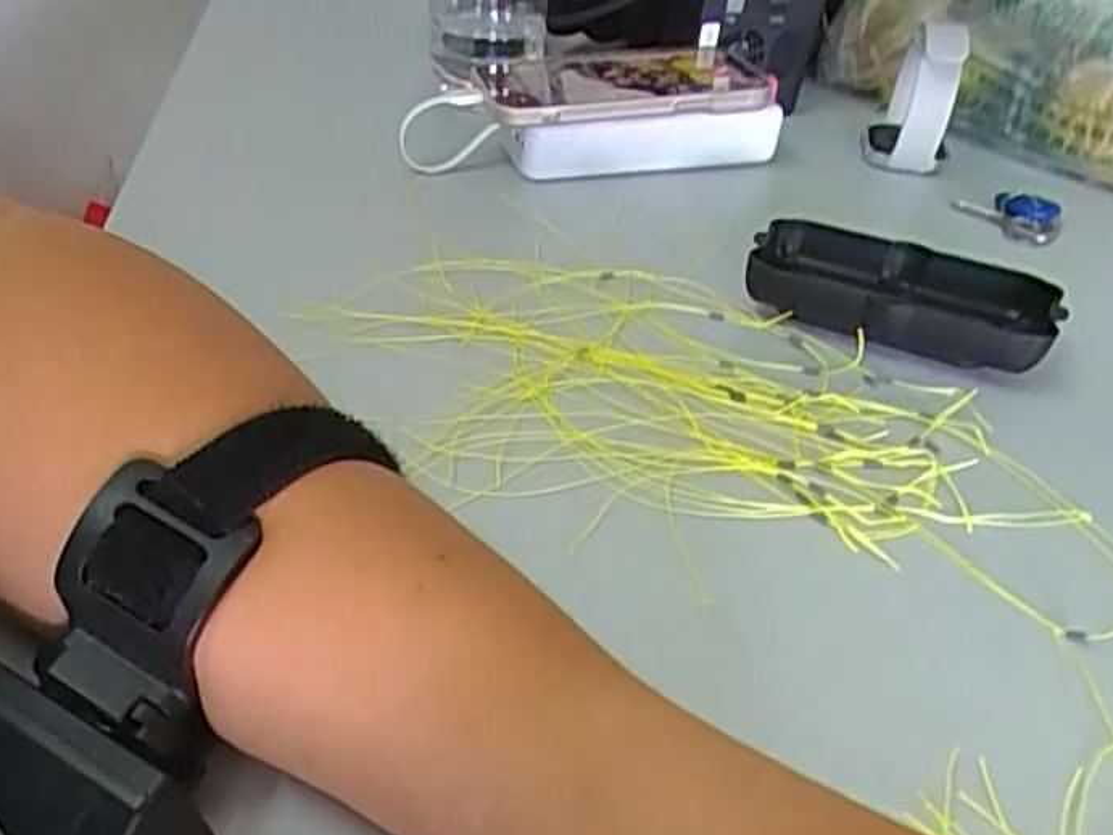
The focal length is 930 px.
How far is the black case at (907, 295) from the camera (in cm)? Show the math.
Opposite edges: (747, 255), (1056, 338)
Actual size ≈ 12.7 cm
Size in the image = sqrt((1056 - 747)^2 + (338 - 255)^2) = 320 px
Depth = focal length * actual size / size in the image = 930 * 12.7 / 320 = 36.9 cm
